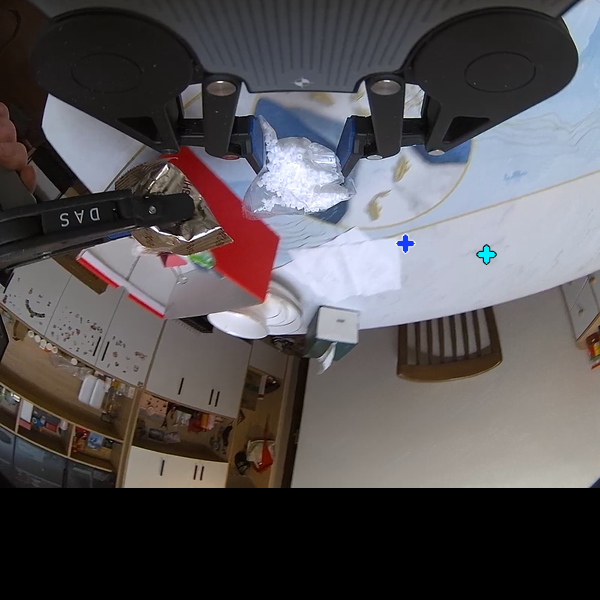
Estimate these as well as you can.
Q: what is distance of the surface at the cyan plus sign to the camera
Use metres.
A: 0.385 m
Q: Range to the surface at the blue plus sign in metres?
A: 0.395 m
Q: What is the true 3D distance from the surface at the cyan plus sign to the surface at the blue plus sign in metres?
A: 0.149 m
